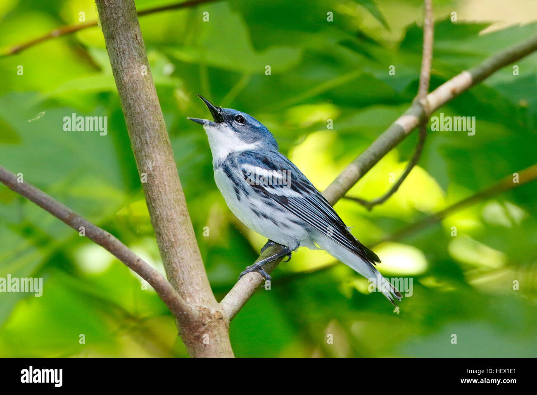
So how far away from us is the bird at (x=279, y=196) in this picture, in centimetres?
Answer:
28.1 centimeters
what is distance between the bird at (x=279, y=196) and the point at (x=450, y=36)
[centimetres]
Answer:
9.8 centimeters
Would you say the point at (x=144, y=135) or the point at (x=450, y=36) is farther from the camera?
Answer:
The point at (x=450, y=36)
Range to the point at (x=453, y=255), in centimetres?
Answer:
26.0 centimeters
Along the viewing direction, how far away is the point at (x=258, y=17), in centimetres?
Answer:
28.2 centimeters
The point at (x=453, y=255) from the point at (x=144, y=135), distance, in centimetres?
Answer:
12.4 centimeters
